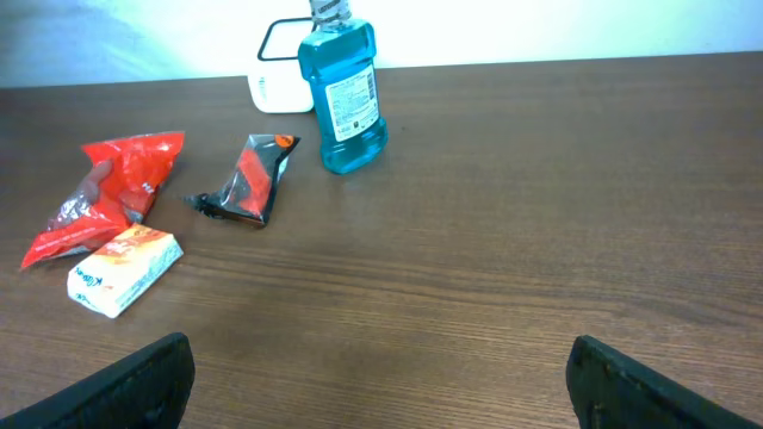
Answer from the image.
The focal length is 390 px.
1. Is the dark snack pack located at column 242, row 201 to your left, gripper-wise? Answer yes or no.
Yes
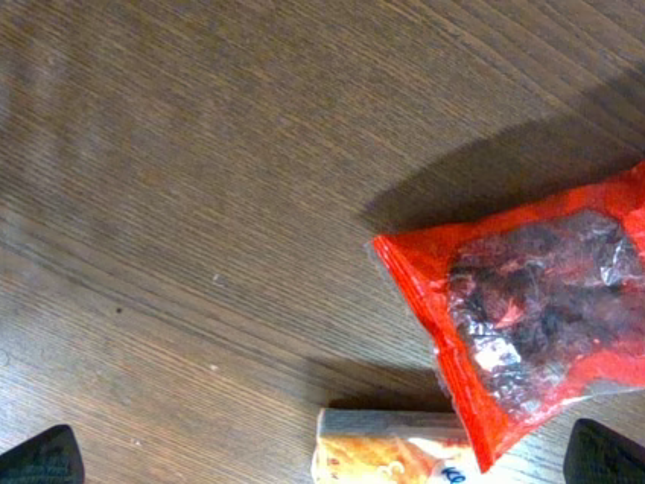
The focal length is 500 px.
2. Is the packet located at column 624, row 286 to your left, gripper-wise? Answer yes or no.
No
